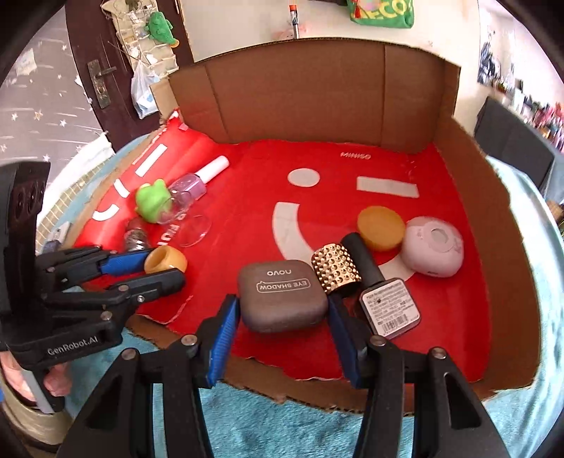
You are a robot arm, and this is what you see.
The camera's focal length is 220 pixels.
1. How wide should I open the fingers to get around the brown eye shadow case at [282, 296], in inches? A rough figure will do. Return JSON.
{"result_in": 2}
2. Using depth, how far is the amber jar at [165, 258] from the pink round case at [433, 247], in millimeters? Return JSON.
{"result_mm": 191}
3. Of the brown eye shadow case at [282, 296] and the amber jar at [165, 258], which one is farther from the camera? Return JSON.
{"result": "amber jar"}
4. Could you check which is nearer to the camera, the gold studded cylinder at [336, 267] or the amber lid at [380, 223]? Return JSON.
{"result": "gold studded cylinder"}
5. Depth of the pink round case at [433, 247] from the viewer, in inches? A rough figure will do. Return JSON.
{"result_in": 5}
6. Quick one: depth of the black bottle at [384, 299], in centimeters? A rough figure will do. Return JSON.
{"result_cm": 11}
